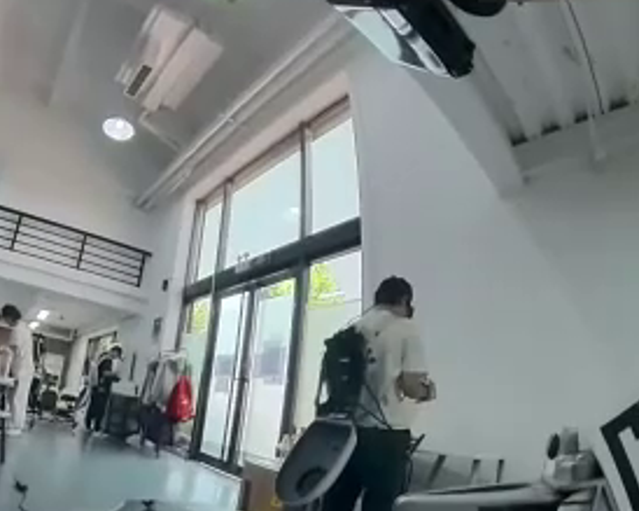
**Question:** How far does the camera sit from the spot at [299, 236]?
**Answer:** 4.394m

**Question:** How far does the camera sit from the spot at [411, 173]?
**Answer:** 3.322m

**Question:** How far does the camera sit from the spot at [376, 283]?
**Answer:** 3.179m

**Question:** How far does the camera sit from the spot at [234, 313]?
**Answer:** 4.703m

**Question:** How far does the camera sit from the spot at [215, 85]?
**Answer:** 5.322m

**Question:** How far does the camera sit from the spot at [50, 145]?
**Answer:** 5.528m

